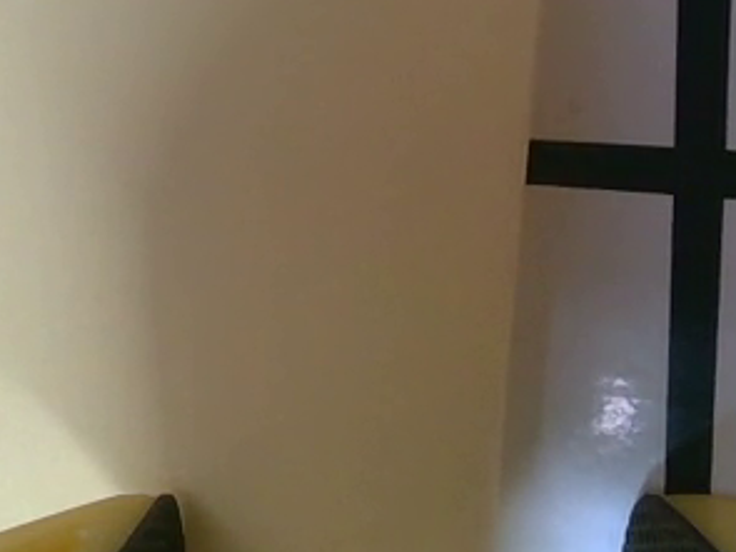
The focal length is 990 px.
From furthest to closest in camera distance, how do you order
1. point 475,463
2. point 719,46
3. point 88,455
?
point 88,455
point 475,463
point 719,46

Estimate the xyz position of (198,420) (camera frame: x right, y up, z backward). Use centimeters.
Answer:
(-1.8, -1.5, -10.9)

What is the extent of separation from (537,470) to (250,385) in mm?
30

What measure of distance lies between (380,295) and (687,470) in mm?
32

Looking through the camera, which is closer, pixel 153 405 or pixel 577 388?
pixel 577 388

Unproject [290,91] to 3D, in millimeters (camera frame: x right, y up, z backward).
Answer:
(-7, 17, -89)

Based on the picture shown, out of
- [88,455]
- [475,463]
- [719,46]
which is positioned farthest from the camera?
[88,455]

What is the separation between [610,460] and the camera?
0.301 ft

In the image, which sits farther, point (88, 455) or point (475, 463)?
point (88, 455)

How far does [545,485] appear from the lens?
9.6 centimetres

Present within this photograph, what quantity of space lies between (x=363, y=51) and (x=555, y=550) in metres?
0.052

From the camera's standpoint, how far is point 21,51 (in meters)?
0.101

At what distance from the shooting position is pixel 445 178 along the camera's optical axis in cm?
8.7

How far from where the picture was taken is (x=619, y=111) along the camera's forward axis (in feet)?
0.257

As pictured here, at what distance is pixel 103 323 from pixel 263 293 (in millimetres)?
22

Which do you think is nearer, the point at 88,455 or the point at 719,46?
the point at 719,46

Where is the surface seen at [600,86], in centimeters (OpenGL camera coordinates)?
(1.9, 1.5, -7.8)

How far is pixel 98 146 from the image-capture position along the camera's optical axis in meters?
0.101

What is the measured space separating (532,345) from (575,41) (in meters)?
0.028

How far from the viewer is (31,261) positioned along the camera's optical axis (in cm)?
11.2

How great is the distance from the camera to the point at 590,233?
0.084m

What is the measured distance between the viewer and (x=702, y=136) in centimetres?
7.6
